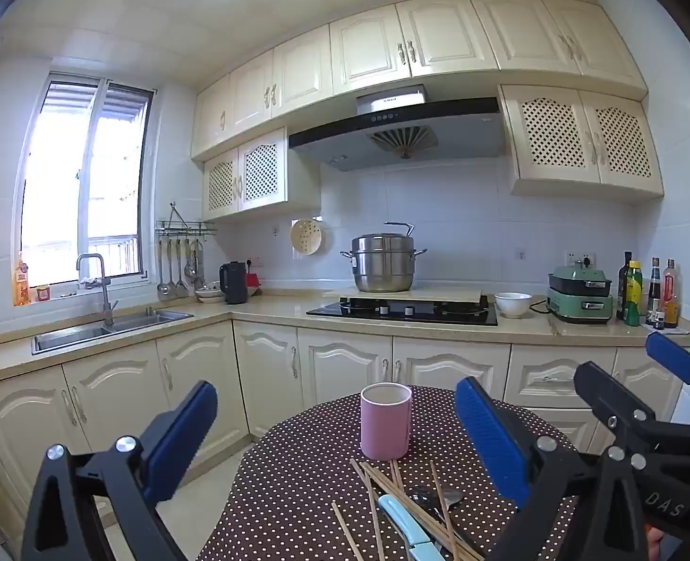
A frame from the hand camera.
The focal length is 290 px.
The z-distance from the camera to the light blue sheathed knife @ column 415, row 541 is 19.3 cm.
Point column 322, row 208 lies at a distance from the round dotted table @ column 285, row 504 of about 163.8 cm.
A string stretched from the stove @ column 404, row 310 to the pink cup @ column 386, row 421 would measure 75.7 cm.
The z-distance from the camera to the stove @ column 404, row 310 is 111.2 cm.
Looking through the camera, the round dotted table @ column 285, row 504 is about 27.9 cm away.
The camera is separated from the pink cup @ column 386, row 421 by 37.9 cm.
